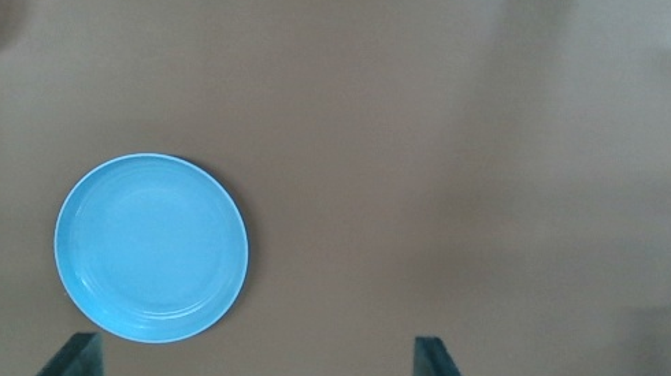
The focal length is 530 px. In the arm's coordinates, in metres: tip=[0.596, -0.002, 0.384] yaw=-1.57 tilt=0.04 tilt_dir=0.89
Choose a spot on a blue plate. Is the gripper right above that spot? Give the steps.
Blue plate: pixel (149, 237)
Where the gripper would land: (296, 180)
Offset right in the image ≈ -0.153 m
Offset up in the image ≈ -0.060 m
Image right, in the arm's axes = (cos(yaw), sin(yaw)) = (cos(-1.57), sin(-1.57)) = (0.001, -1.000)
Image up, in the arm's axes = (-sin(yaw), cos(yaw)) = (1.000, 0.001)
Move = offset right × image right + offset up × image up = -0.153 × (0.001, -1.000) + (-0.060) × (1.000, 0.001) = (-0.060, 0.153) m
New position = tip + move = (0.596, -0.002) + (-0.060, 0.153) = (0.536, 0.151) m
Length of the move = √((-0.060)² + 0.153²) = 0.164 m
Lined up (within 0.02 m)? 0.164 ≥ 0.02, so no
